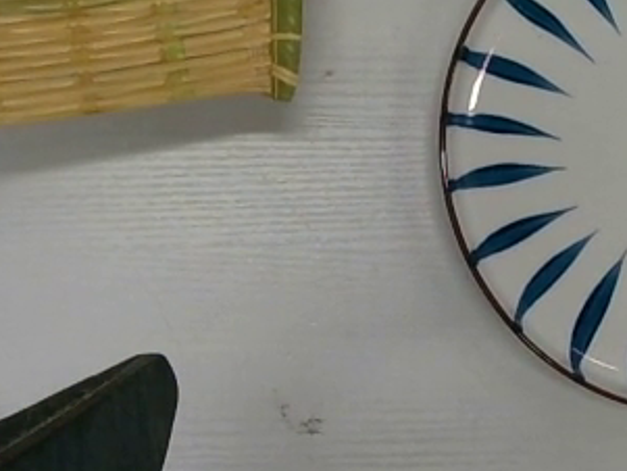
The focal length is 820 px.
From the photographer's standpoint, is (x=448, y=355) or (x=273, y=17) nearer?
(x=273, y=17)

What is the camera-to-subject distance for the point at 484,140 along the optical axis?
0.990 feet

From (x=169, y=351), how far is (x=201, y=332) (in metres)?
0.013

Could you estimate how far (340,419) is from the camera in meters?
0.298

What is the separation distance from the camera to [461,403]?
0.299 meters

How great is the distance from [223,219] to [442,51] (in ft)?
0.335

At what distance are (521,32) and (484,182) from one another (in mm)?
58

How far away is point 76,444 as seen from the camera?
0.116 meters

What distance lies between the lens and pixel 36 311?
300 mm

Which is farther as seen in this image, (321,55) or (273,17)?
(321,55)

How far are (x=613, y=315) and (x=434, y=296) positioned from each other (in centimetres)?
7.0

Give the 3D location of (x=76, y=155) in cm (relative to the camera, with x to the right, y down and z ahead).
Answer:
(-8.1, -2.8, 30.2)

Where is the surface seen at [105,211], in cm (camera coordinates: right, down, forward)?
(-7.2, -0.8, 30.2)

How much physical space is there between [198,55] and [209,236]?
69 millimetres

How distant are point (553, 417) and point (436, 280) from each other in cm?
6.9

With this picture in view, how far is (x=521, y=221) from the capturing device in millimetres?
300

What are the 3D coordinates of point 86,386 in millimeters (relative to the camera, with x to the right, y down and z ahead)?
(-34, 23, 130)

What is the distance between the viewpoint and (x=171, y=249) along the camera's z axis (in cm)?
30.1

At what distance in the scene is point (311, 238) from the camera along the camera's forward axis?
301 millimetres

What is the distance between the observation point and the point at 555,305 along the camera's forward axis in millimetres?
299

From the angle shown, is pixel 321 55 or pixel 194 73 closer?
pixel 194 73
